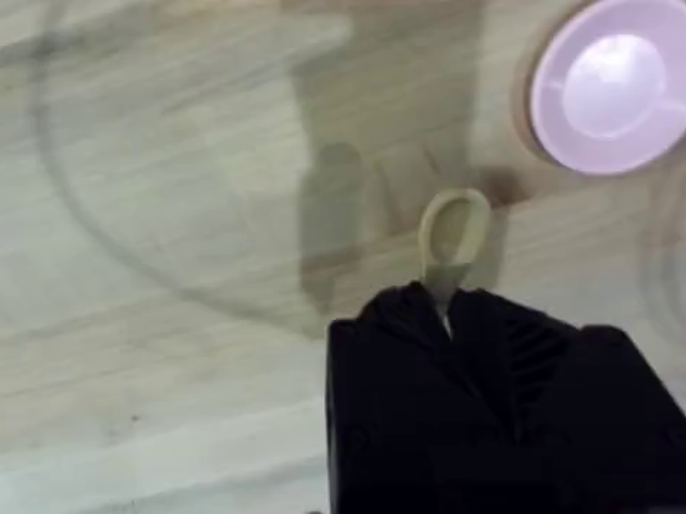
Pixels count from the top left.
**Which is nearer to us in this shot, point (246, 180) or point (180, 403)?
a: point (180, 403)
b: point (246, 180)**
b

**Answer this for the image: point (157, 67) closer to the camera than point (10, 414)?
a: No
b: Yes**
b

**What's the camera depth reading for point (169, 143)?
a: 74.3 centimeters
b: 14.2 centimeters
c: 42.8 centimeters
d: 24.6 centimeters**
d

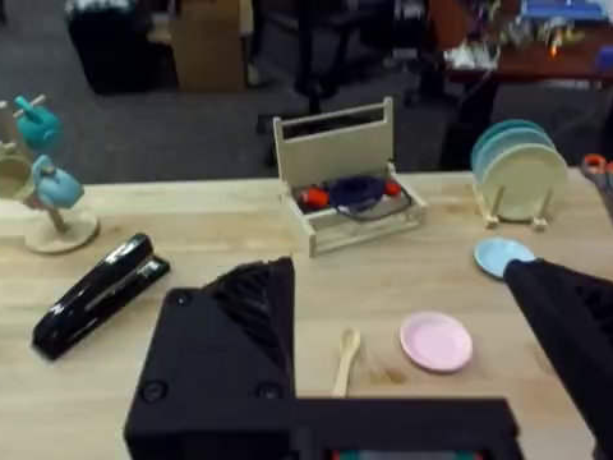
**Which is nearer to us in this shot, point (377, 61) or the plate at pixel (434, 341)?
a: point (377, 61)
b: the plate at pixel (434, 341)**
b

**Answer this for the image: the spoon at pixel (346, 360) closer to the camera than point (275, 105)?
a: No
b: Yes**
b

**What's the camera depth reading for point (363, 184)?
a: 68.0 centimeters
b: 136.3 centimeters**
a

